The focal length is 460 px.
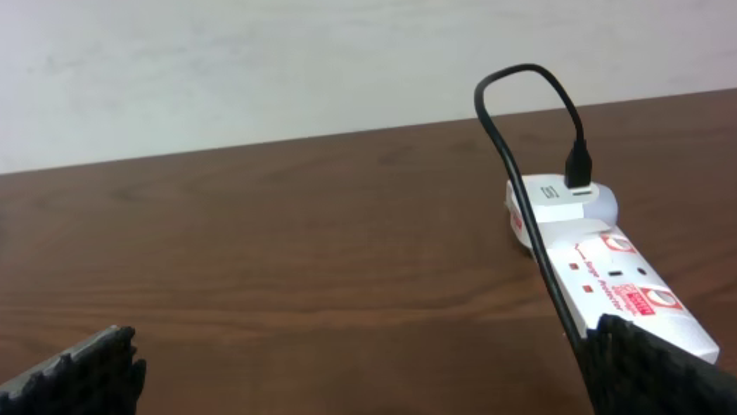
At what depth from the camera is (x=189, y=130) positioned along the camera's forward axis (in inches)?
24.28

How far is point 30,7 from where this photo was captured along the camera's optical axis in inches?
20.76

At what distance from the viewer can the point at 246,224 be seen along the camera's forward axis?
0.456m

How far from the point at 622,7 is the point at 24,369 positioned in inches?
27.16

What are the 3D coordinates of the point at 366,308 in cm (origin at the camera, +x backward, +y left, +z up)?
(-33.8, 0.2, -7.5)

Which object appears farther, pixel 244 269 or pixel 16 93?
pixel 16 93

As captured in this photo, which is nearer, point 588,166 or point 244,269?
point 588,166

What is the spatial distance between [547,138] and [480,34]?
15.0 centimetres

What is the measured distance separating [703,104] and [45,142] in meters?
0.862

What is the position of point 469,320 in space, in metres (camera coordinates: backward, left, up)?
(-0.318, -0.069, -0.077)

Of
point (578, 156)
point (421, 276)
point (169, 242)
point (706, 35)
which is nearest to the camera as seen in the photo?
point (578, 156)

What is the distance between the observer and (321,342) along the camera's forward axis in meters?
0.316

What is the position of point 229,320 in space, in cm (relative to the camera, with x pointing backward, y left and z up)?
(-34.5, 10.6, -8.6)

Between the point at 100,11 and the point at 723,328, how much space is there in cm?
67.3

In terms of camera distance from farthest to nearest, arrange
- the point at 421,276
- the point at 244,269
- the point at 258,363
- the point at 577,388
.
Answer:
the point at 244,269
the point at 421,276
the point at 258,363
the point at 577,388

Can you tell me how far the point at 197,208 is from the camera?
1.617ft

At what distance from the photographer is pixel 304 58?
0.567 m

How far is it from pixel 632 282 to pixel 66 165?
2.326 ft

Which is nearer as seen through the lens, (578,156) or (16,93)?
(578,156)

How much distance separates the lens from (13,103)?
0.591 m

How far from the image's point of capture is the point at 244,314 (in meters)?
0.349

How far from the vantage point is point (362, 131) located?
0.616 meters

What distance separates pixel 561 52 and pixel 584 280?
0.367 meters
